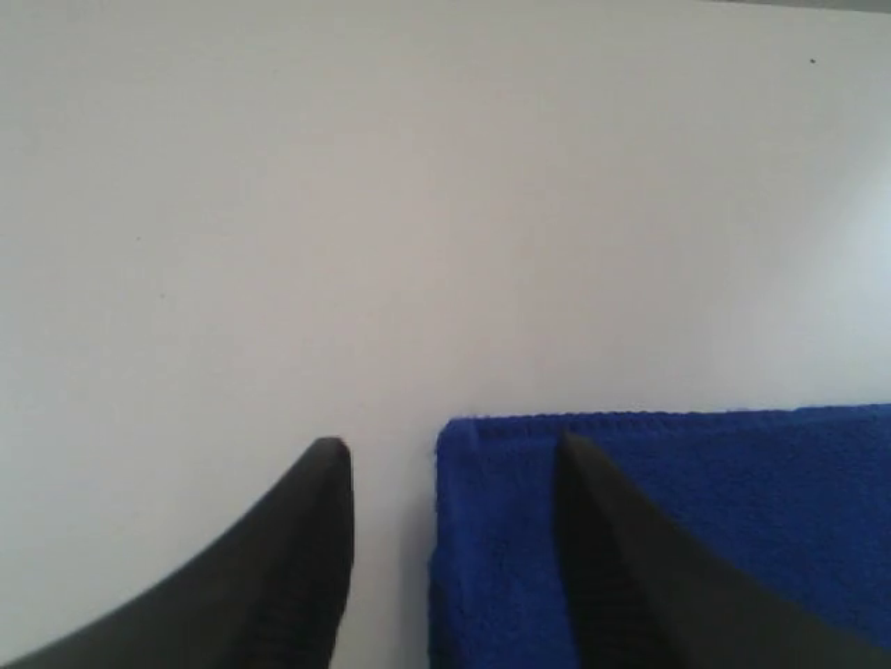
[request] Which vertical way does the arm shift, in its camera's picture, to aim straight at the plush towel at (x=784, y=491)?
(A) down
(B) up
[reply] (A) down
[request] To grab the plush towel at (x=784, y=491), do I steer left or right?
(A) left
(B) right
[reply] (B) right
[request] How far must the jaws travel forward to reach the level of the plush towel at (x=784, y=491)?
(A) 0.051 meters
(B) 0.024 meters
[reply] (A) 0.051 meters
